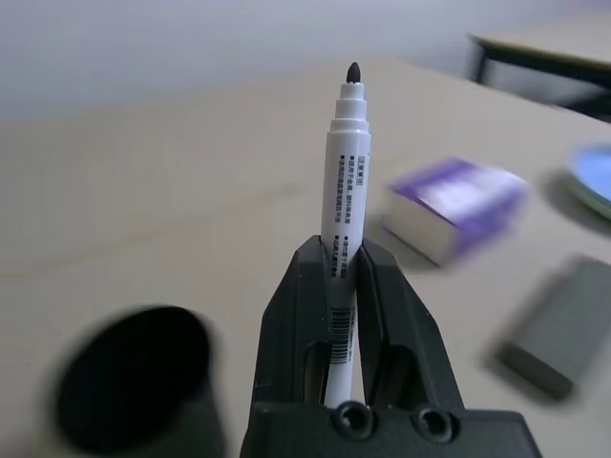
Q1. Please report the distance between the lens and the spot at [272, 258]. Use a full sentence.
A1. From the lens, the spot at [272, 258] is about 43.3 centimetres away.

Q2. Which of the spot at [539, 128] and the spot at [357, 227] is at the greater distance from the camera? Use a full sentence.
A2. As for the spot at [539, 128] and the spot at [357, 227], the farther away is the spot at [539, 128].

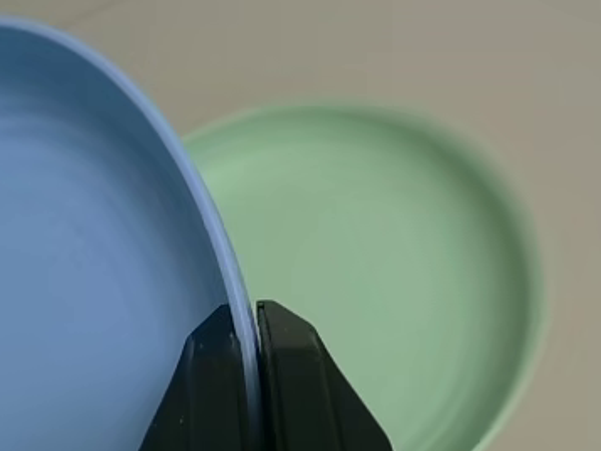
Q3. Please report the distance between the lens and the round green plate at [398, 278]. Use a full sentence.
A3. From the lens, the round green plate at [398, 278] is about 26.5 centimetres away.

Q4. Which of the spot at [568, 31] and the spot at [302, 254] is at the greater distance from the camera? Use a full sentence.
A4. As for the spot at [568, 31] and the spot at [302, 254], the farther away is the spot at [568, 31].

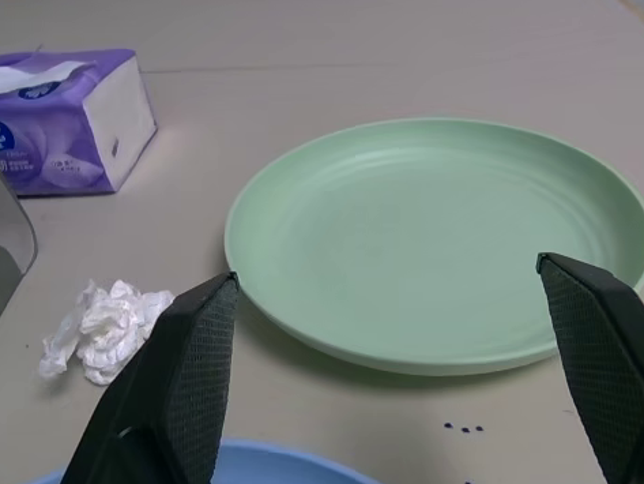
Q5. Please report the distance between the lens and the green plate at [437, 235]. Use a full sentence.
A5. From the lens, the green plate at [437, 235] is about 26.6 centimetres away.

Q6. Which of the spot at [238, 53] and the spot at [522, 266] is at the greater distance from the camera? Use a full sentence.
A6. As for the spot at [238, 53] and the spot at [522, 266], the farther away is the spot at [238, 53].

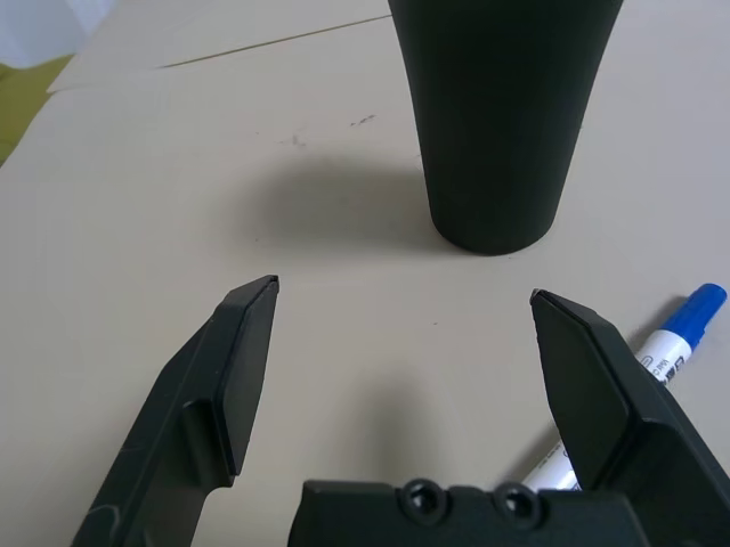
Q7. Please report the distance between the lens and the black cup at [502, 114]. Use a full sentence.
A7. From the lens, the black cup at [502, 114] is about 16.6 centimetres away.

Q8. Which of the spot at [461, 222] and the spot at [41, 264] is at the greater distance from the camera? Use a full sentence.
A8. As for the spot at [461, 222] and the spot at [41, 264], the farther away is the spot at [41, 264].

